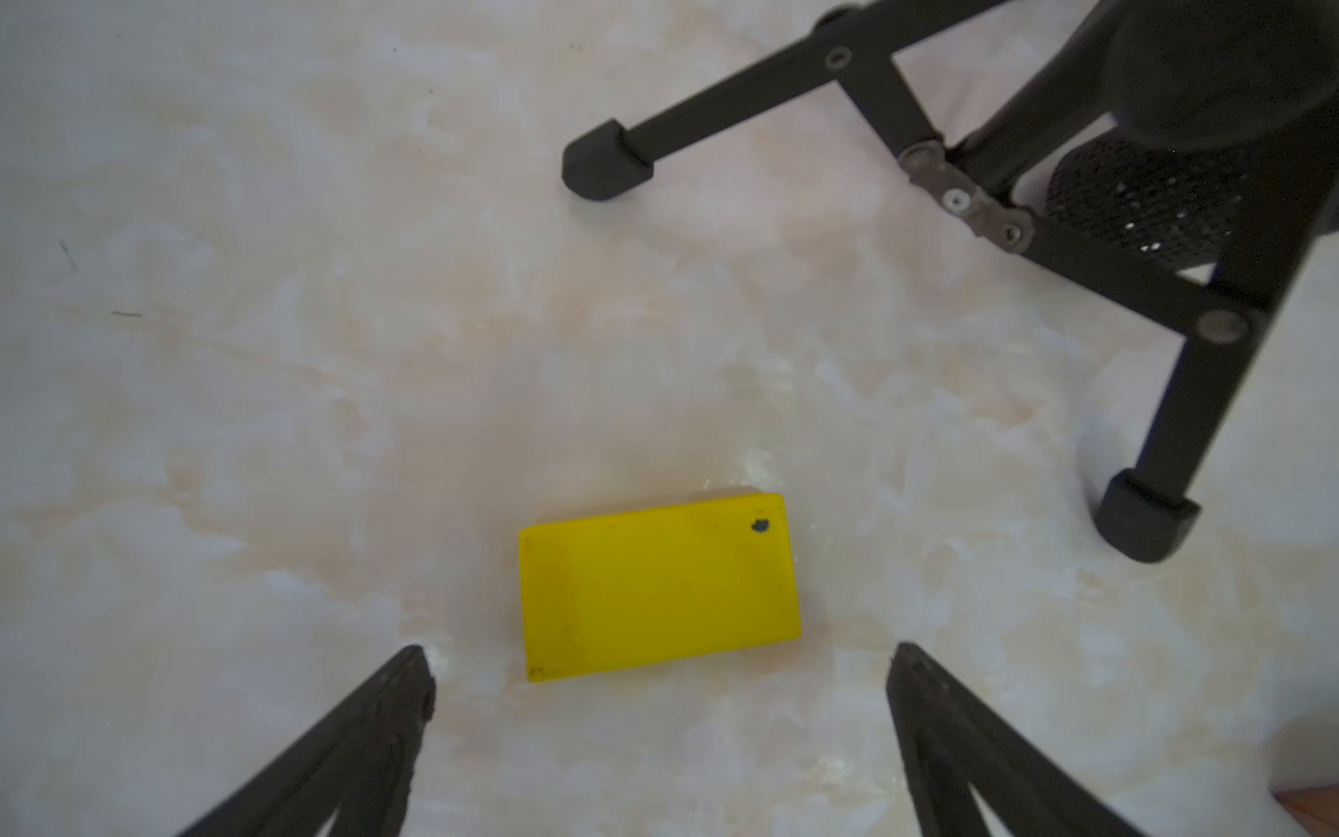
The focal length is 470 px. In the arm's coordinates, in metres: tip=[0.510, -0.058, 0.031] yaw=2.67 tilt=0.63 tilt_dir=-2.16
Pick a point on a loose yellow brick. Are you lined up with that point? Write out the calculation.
Loose yellow brick: pixel (660, 587)
Where the gripper would land if lowered vertically: (661, 663)
Gap right in the picture ≈ 0.000 m
Gap up in the picture ≈ 0.015 m
Picture right, in the arm's axes = (cos(yaw), sin(yaw)) = (cos(2.67), sin(2.67)) = (-0.891, 0.454)
Picture up, in the arm's axes = (-sin(yaw), cos(yaw)) = (-0.454, -0.891)
Move = gap right × picture right + gap up × picture up = 0.000 × (-0.891, 0.454) + 0.015 × (-0.454, -0.891) = (-0.007, -0.013) m
Goal = tip + move = (0.510, -0.058) + (-0.007, -0.013) = (0.503, -0.071) m
Distance to move = √((-0.007)² + (-0.013)²) = 0.015 m
Lined up (within 0.02 m)? 0.015 < 0.02, so yes
